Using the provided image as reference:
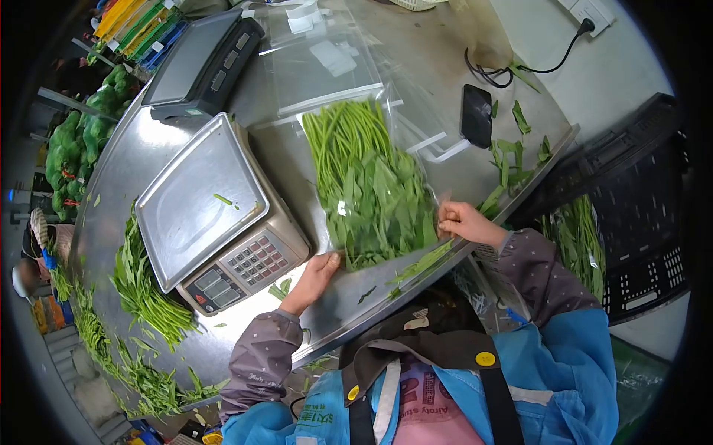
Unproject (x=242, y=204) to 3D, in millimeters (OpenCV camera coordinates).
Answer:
(-184, -40, 361)

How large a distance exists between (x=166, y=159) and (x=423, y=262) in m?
0.77

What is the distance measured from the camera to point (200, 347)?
48.1 centimetres

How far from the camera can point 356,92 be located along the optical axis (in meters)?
0.45

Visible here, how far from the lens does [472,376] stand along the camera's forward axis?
17.3cm

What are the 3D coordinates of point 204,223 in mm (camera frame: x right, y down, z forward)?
(-273, -8, 367)

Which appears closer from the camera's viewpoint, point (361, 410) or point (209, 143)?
point (361, 410)

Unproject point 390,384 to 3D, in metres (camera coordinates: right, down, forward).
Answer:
(0.041, 0.160, 0.190)

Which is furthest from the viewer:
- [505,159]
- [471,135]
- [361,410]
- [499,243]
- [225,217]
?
[471,135]

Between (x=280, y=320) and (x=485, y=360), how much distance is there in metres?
0.28

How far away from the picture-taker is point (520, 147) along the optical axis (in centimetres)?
43.1

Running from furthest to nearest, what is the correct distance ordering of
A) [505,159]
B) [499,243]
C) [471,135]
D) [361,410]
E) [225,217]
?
[471,135], [505,159], [225,217], [499,243], [361,410]

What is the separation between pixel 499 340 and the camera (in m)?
0.21

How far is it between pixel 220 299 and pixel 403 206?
0.44m

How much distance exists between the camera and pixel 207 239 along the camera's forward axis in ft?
1.19

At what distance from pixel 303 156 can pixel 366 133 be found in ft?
0.47

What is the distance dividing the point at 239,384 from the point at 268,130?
0.52m

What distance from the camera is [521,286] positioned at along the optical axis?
0.962 feet

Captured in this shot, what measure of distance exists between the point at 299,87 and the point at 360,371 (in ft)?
1.88

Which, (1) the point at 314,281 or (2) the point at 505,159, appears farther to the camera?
(2) the point at 505,159

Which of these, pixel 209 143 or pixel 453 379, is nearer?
pixel 453 379

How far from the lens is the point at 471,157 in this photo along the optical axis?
72.99 inches

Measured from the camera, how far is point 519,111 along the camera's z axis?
424 millimetres
